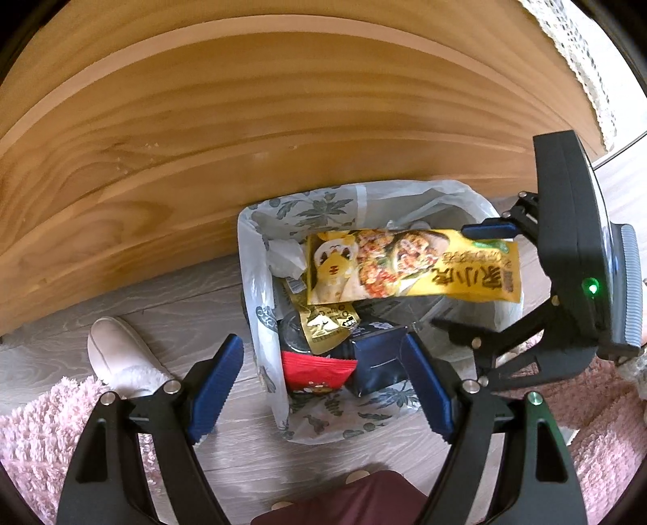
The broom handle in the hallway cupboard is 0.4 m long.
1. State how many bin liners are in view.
There is one bin liner in view.
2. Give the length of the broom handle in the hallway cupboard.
0.4 m
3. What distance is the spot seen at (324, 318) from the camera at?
It's 0.25 meters away.
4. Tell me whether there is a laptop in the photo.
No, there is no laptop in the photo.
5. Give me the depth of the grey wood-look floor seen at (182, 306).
0.34 meters from the camera.
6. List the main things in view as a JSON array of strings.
["light wooden furniture panel", "grey wood-look floor", "white bin liner with a leaf print", "yellow food wrapper", "gold wrapper", "red and black packaging", "pink textured fabric", "black gripper with blue pads"]
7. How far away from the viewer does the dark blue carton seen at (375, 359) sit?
Somewhere near 0.22 meters.
